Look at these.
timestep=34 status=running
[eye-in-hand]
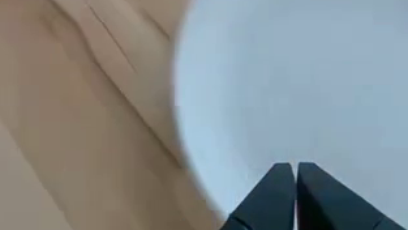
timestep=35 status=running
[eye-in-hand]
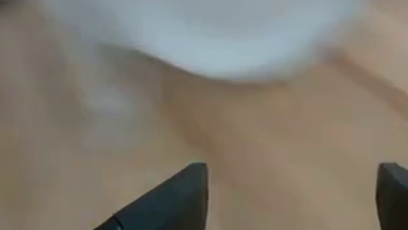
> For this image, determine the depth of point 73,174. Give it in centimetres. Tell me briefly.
29.5 cm.
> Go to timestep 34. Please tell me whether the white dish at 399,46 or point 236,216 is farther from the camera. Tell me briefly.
The white dish at 399,46 lies farther out.
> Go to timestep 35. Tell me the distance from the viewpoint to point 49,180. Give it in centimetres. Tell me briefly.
Point 49,180 sits about 30.0 cm away.
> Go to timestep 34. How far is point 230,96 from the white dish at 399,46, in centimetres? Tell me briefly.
My estimate is 9.9 cm.
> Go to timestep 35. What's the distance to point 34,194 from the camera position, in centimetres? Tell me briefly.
The camera is 29.7 cm from point 34,194.
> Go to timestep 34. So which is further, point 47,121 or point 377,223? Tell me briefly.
The more distant is point 47,121.
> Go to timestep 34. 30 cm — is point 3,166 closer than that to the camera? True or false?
True.
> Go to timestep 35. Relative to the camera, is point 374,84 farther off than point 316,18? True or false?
False.
